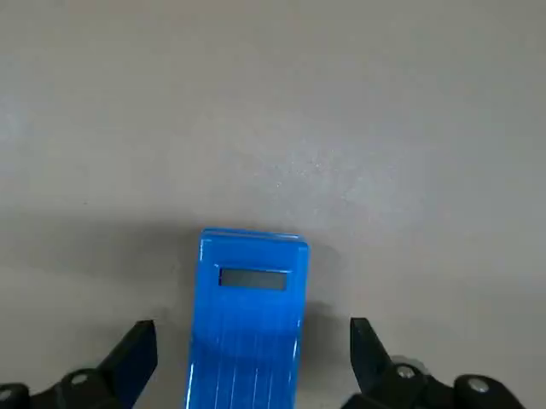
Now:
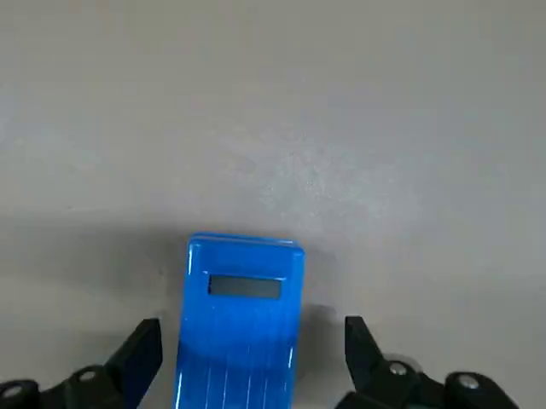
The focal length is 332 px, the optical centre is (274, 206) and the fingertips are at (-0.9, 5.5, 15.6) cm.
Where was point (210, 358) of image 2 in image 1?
[219, 349]
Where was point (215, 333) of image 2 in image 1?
[225, 325]
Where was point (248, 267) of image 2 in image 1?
[256, 260]
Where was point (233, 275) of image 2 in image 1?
[242, 268]
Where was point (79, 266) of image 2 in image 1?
[91, 260]
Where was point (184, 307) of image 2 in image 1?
[197, 298]
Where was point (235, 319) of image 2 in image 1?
[243, 310]
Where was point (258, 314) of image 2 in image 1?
[265, 305]
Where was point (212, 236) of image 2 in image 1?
[222, 231]
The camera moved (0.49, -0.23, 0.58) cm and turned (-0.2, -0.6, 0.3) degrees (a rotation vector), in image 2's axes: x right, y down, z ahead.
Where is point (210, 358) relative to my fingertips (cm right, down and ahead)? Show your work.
In image 1: (219, 349)
Lens distortion: small
Corrected for the turn = (219, 349) rotated by (0.2, 0.6, -0.3) degrees = (223, 348)
Shift in x = 223 - 210 = 13 px
Pixels from centre = 223 - 274 = -51 px
Depth = (focal length * move right - pixels from centre * move ahead) / shift = (332 * 0.49 - (-51) * 0.58) / 13 = (162.68 - (-29.58)) / 13 = 192.26 / 13 = 14.8 cm
Right of the camera = (x - centre x) * depth / focal length = (210 - 274) * 14.8 / 332 = -2.9 cm
Down from the camera = (y - centre y) * depth / focal length = (358 - 206) * 14.8 / 332 = 6.8 cm
From the fingertips = (right, down, depth) - fingertips = (-2.9, 6.8, 14.8) - (-0.9, 5.5, 15.6) = (-2.0, 1.3, -0.8) cm
Between the fingers? maybe
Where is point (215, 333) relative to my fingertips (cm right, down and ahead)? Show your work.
In image 1: (225, 325)
Lens distortion: small
Corrected for the turn = (225, 325) rotated by (0.2, 0.6, -0.3) degrees = (229, 324)
Shift in x = 229 - 215 = 14 px
Pixels from centre = 229 - 274 = -45 px
Depth = (focal length * move right - pixels from centre * move ahead) / shift = (332 * 0.49 - (-45) * 0.58) / 14 = (162.68 - (-26.1)) / 14 = 188.78 / 14 = 13.5 cm
Right of the camera = (x - centre x) * depth / focal length = (215 - 274) * 13.5 / 332 = -2.4 cm
Down from the camera = (y - centre y) * depth / focal length = (333 - 206) * 13.5 / 332 = 5.2 cm
From the fingertips = (right, down, depth) - fingertips = (-2.4, 5.2, 13.5) - (-0.9, 5.5, 15.6) = (-1.5, -0.3, -2.1) cm
Between the fingers? yes
